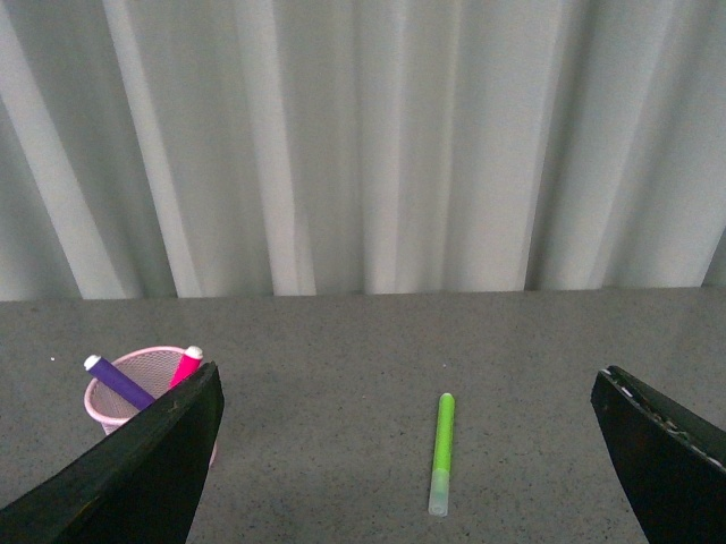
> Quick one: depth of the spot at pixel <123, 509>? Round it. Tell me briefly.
That's 7 cm.
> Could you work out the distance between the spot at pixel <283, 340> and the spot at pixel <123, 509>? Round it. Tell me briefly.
Roughly 52 cm in a straight line.
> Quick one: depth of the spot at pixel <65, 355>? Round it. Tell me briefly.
Roughly 56 cm from the viewpoint.
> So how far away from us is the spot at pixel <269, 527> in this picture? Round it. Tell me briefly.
Close to 37 cm.
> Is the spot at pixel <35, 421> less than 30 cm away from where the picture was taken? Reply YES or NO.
NO
